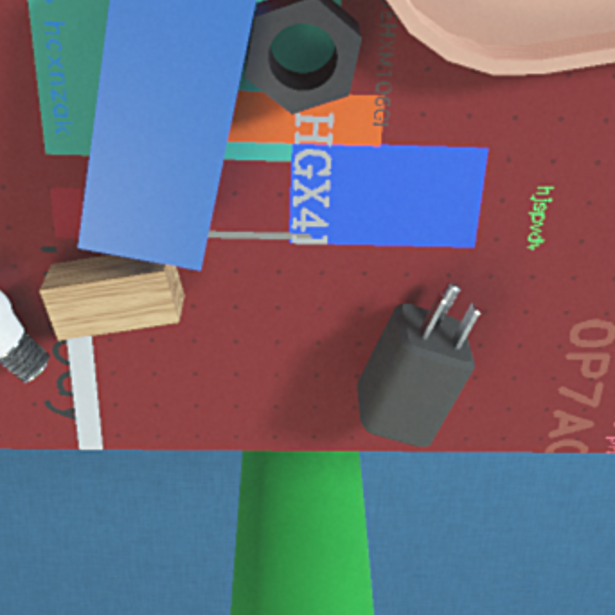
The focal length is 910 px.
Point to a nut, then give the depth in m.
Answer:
[303, 83], 0.277 m

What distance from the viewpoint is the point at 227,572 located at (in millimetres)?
1789

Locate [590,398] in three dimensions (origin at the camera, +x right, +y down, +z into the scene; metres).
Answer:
(0.113, 0.036, 0.361)

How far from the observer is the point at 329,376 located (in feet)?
1.158

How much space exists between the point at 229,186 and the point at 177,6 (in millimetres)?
77

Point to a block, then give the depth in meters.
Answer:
[166,103], 0.258 meters

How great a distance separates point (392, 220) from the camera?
316 millimetres

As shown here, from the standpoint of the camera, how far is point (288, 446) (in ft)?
1.222

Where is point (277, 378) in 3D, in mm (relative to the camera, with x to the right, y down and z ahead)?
(-11, 27, 353)

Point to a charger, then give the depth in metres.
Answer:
[416, 371], 0.313 metres

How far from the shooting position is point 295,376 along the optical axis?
0.353 m

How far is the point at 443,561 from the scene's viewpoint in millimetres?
1784

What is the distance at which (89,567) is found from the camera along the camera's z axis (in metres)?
1.773

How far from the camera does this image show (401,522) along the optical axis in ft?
5.655
